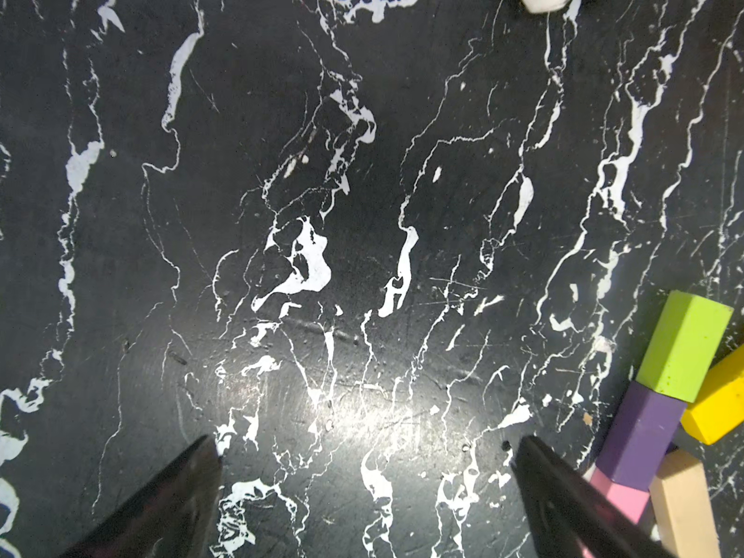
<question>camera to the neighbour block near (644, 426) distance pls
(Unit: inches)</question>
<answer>7.8</answer>
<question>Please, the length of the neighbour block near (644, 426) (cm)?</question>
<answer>6.0</answer>
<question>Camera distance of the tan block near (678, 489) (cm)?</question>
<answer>20.9</answer>
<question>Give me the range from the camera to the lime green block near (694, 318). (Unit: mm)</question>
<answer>191</answer>
